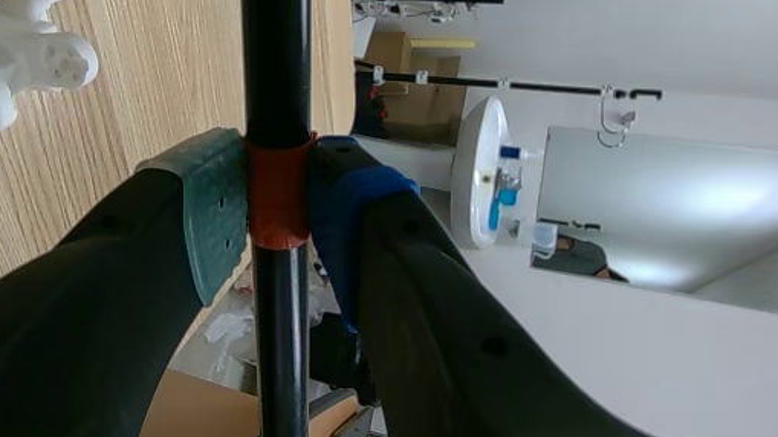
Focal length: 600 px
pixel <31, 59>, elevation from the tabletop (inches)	1.4
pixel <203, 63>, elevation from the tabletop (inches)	0.0
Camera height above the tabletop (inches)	10.0
